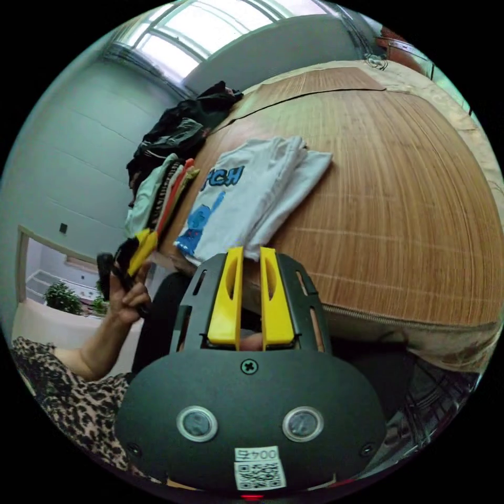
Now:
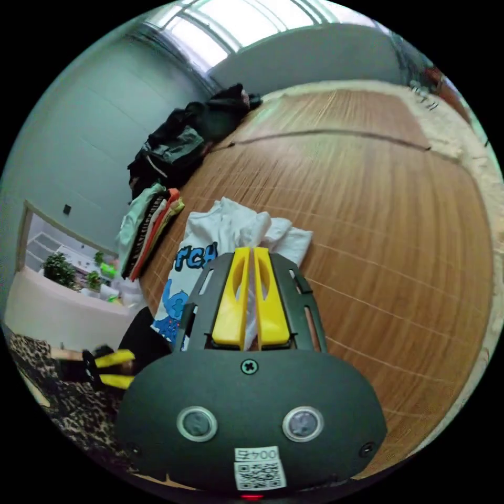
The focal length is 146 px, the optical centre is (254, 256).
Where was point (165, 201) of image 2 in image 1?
[181, 166]
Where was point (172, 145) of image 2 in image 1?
[173, 134]
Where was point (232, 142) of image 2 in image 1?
[231, 120]
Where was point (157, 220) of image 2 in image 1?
[175, 183]
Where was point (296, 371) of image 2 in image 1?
on the gripper
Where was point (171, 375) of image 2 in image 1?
on the gripper
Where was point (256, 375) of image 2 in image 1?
on the gripper
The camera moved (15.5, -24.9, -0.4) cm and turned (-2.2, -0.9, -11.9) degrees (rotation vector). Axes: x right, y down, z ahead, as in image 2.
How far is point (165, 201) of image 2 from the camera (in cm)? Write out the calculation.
In image 1: (181, 166)
Lens distortion: too large to triangulate
Depth by eye ≈ 53.5 cm
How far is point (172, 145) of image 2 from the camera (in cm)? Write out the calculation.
In image 1: (173, 134)
Lens distortion: too large to triangulate
Depth by eye ≈ 65.3 cm
